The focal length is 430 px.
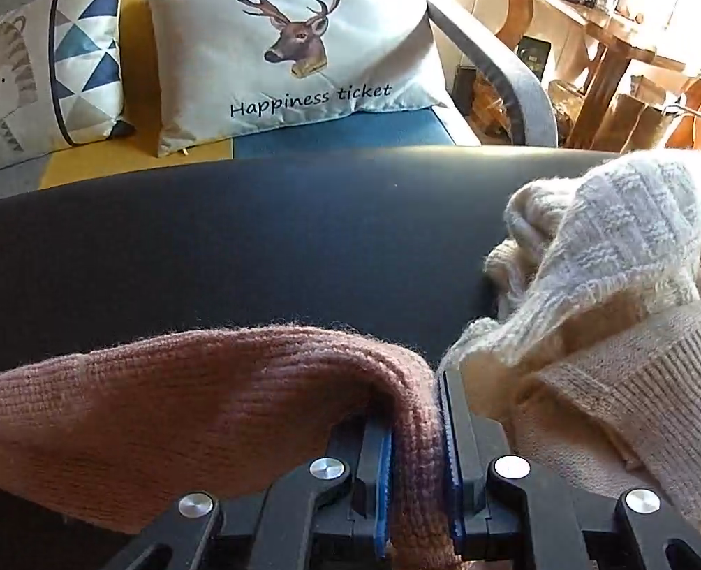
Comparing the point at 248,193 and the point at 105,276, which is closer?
the point at 105,276

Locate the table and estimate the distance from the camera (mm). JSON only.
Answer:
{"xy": [209, 226], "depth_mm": 312}

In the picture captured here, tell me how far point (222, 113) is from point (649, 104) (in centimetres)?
97.9

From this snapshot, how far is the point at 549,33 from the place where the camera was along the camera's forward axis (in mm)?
1084

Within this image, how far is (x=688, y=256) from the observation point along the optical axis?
180 mm

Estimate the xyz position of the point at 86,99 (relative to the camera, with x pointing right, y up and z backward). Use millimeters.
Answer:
(-480, 315, -601)

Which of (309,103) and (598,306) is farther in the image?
(309,103)

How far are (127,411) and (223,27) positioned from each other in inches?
25.77

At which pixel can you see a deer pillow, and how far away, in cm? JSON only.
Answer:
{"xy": [294, 45], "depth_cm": 60.8}

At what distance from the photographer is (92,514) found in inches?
4.99

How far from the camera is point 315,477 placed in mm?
74

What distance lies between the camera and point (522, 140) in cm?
51.3

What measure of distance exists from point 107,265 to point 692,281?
389 millimetres

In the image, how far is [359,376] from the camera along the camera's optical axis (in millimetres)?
100

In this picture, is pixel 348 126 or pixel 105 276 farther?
pixel 348 126

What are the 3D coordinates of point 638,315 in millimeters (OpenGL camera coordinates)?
(144, -16, -180)

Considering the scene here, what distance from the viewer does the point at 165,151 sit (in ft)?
2.123

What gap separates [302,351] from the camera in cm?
10.6

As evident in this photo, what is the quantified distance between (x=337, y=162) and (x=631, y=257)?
25.1cm
